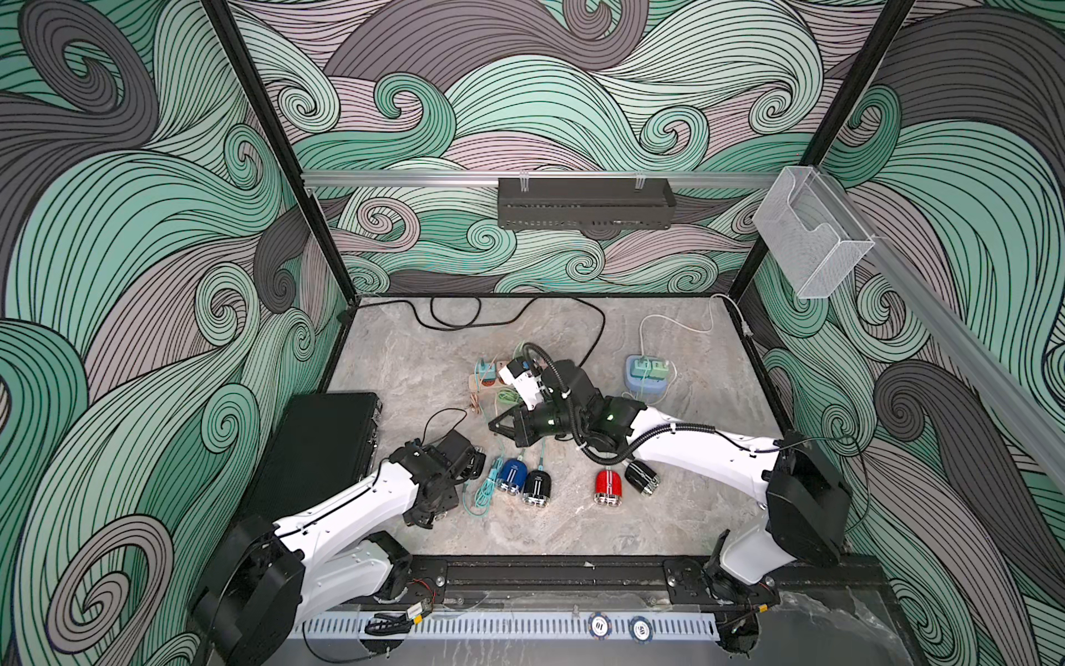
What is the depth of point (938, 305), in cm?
64.8
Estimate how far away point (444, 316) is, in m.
1.191
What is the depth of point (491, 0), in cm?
71.9
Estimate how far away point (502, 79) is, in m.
0.827
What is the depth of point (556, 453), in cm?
92.0
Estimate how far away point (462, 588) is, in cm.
75.0
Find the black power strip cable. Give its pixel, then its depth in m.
(458, 312), 1.203 m
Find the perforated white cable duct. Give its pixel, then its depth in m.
(566, 625), 0.713 m
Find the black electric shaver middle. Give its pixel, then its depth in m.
(538, 488), 0.835 m
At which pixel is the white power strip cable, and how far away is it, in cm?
(748, 331), 118.9 cm
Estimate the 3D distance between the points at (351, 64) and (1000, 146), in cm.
108.3
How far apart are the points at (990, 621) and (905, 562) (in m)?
0.129
